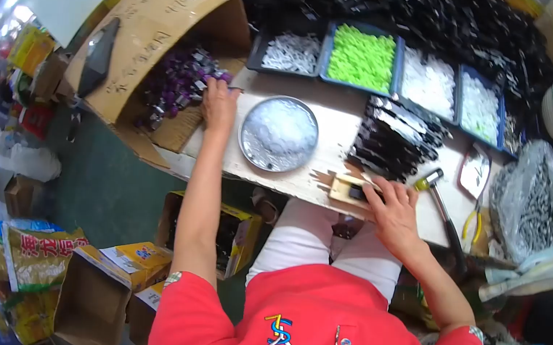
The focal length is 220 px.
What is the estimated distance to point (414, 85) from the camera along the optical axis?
36.7 cm

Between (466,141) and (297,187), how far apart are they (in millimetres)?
391

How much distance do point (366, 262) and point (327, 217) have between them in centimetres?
16.3

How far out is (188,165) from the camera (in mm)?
441

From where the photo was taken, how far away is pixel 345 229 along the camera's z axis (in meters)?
0.591

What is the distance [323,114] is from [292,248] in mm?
285

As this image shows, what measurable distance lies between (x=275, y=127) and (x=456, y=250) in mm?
441

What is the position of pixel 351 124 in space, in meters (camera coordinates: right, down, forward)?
(0.142, -0.093, 0.406)

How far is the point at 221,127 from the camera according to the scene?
388 millimetres

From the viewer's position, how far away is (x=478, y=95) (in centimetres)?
32.3

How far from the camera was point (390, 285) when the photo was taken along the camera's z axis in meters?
0.443

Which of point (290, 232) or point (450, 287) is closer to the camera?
point (450, 287)

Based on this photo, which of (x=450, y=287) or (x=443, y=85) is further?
(x=443, y=85)

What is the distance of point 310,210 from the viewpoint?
1.579ft

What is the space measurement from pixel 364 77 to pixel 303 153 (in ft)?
0.620

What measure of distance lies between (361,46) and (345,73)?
8.1cm

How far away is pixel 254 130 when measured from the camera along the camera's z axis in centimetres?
42.0

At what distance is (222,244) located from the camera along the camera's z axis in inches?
28.52

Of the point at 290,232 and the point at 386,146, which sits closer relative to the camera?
the point at 386,146

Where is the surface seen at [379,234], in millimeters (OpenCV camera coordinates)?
(156, 95, 307)

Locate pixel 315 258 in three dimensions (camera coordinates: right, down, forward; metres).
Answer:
(0.083, 0.189, 0.463)
